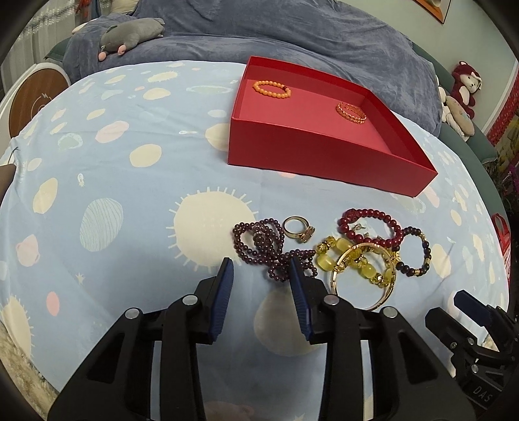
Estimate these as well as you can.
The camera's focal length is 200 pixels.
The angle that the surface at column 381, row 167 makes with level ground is 89 deg.
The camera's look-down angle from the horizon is 55 deg.
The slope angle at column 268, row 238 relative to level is 11 deg.
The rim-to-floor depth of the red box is 5 centimetres.
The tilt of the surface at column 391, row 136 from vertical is 0 deg.
